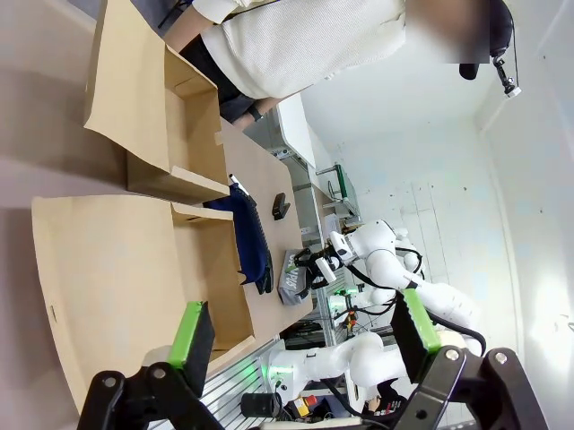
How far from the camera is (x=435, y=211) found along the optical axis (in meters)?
3.104

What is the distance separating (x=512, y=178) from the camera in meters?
2.651

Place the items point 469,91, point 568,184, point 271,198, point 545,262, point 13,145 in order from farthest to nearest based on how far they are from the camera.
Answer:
point 469,91 → point 545,262 → point 568,184 → point 271,198 → point 13,145

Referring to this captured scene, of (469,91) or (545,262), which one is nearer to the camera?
(545,262)

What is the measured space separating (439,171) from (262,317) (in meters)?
2.960

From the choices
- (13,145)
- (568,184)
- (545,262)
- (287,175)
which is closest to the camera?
(13,145)

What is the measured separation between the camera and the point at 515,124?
94.99 inches

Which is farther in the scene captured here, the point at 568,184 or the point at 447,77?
the point at 447,77

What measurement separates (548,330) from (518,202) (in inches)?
49.96

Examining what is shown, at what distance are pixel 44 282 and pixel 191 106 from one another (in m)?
0.507

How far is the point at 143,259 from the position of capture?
35.0cm

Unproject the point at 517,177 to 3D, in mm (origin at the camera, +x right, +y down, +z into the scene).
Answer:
(2212, -404, 2567)

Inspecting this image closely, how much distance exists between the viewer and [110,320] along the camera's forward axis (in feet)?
0.950

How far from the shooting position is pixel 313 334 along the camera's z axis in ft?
7.673

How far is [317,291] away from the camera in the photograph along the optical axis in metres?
2.091

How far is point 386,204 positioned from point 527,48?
210.6 centimetres

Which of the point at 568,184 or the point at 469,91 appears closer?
the point at 568,184

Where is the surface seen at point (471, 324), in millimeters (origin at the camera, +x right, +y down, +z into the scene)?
(559, 318, 842)

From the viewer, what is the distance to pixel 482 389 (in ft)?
0.269

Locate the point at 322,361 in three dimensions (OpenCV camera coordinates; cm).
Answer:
(11.9, 47.5, 101.8)

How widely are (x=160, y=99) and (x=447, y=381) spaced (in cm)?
47.9

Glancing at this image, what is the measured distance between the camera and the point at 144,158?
0.365 metres

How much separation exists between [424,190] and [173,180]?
3147mm
